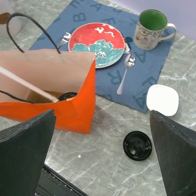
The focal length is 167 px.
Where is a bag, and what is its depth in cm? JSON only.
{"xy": [84, 108], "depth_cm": 38.0}
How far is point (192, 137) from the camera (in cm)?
8.6
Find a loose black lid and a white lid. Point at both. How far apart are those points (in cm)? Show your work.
Loose black lid: at (137, 145), depth ≈ 51.6 cm
White lid: at (163, 100), depth ≈ 54.0 cm
Difference in the image plane ≈ 16.6 cm
Depth difference = 54.0 − 51.6 = 2.4 cm
Distance = √(difference in the image plane² + depth difference²) = √(16.6² + 2.4²) = 16.8 cm
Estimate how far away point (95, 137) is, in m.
0.532
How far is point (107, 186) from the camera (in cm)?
48.0
